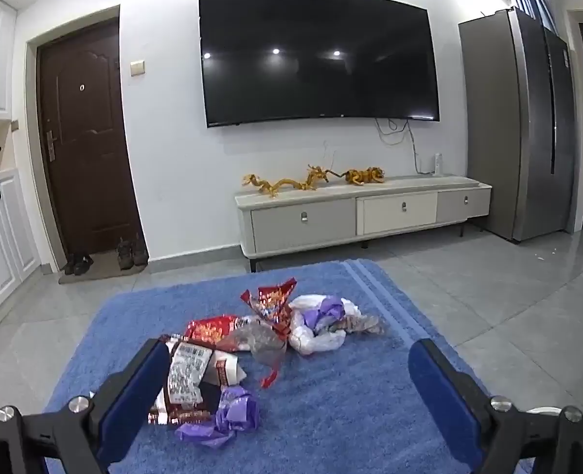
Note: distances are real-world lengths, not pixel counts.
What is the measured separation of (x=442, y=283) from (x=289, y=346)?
1262mm

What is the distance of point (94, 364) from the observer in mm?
362

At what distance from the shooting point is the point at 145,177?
5.133ft

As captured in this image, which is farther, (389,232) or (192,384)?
(389,232)

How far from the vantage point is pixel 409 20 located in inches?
60.51

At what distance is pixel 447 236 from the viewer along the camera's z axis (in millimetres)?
1972

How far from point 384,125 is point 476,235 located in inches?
41.94

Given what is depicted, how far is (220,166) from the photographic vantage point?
5.428ft

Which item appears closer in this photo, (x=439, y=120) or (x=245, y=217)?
(x=245, y=217)

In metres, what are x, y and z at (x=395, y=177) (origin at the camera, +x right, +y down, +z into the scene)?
(0.704, -0.409, 1.929)

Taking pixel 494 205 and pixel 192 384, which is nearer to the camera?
pixel 192 384

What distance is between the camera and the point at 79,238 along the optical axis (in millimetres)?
2063

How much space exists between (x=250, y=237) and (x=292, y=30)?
1.213m

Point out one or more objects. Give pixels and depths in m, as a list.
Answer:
- blue rug (343, 437): 0.254 m
- printed wrapper (187, 374): 0.279 m

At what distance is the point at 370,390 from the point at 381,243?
1.697 meters

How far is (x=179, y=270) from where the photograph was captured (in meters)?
1.762

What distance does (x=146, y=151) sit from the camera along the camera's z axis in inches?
59.74

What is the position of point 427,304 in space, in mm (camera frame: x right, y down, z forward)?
(620, 300, 1239)
